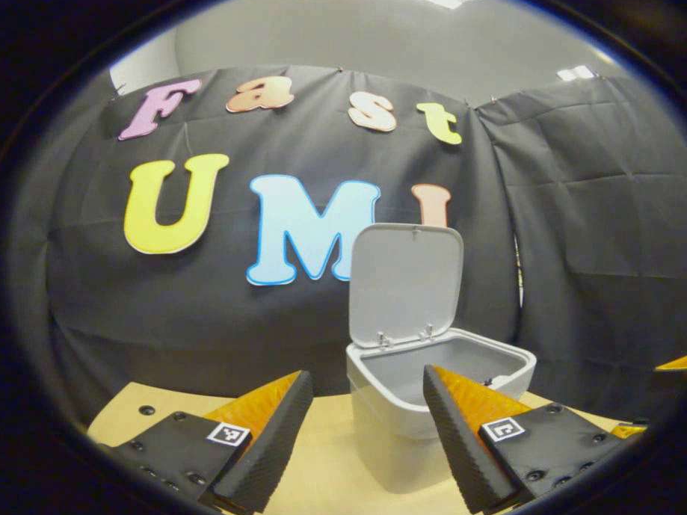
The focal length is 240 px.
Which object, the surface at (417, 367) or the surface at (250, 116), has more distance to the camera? The surface at (250, 116) is more distant.
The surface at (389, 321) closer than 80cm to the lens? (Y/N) Y.
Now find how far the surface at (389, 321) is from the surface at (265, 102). About 91.5cm, straight-line.
